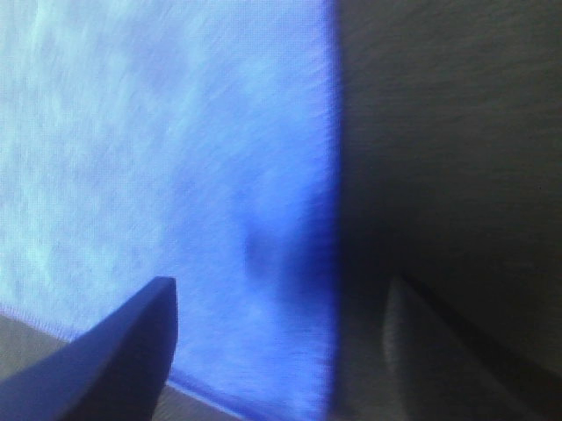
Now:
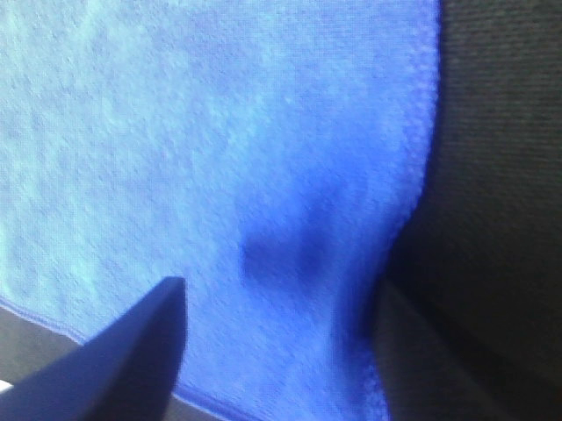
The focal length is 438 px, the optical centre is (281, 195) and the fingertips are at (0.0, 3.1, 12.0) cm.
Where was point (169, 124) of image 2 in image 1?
[110, 119]
